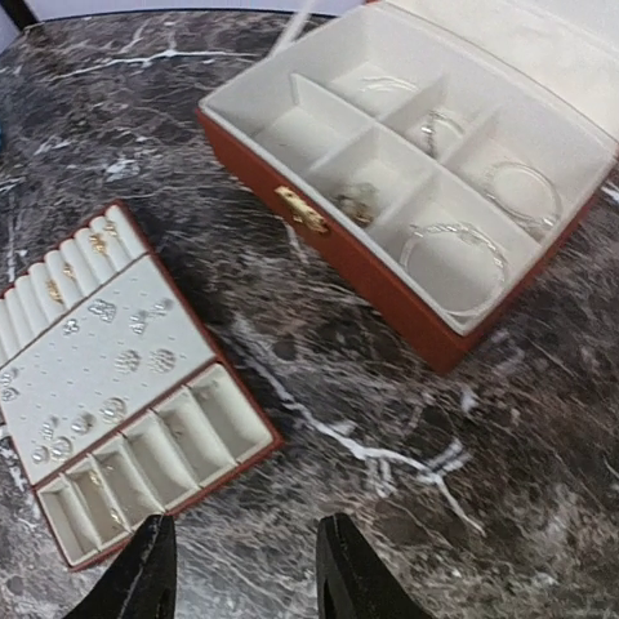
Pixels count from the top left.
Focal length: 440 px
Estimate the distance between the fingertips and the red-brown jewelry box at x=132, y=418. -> Something like 6.7 inches.
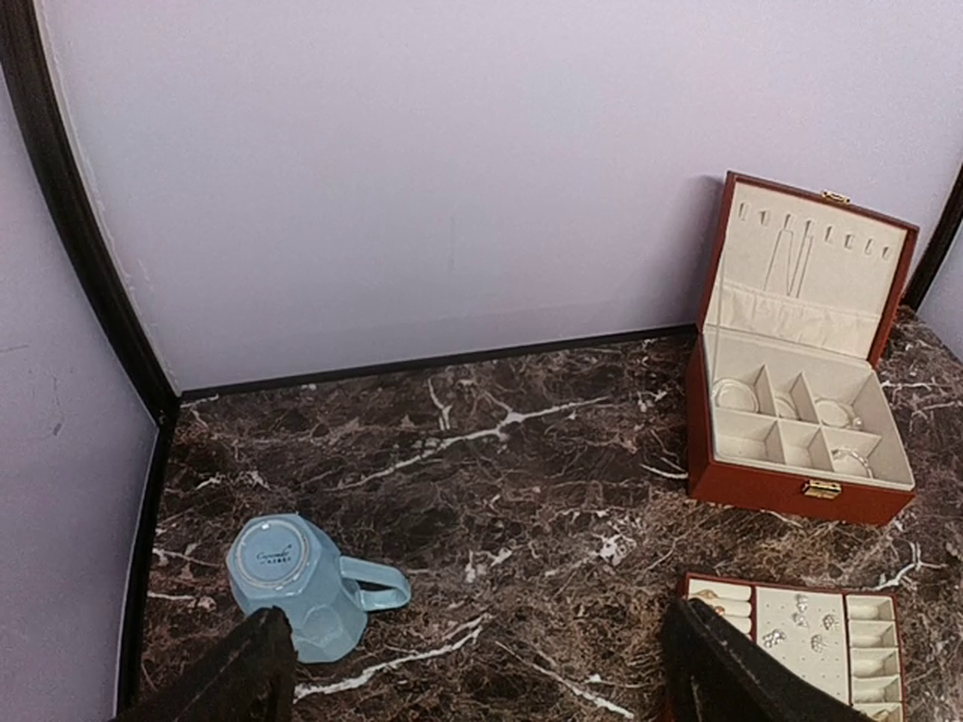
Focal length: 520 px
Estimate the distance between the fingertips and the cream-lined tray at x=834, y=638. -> Something like 15.2 inches.
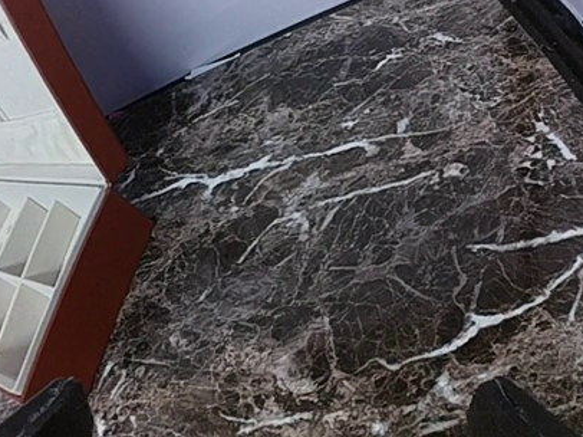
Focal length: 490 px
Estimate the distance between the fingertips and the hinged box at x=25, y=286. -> Something like 13.9 inches.
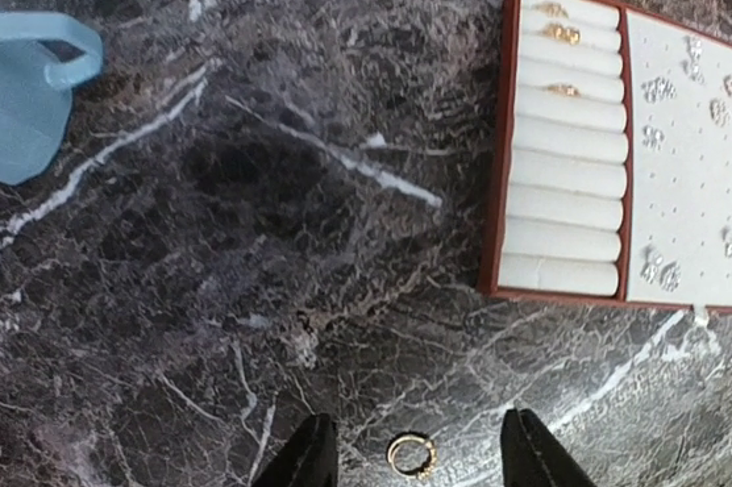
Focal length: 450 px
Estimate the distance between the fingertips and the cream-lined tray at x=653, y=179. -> Something like 6.3 inches.
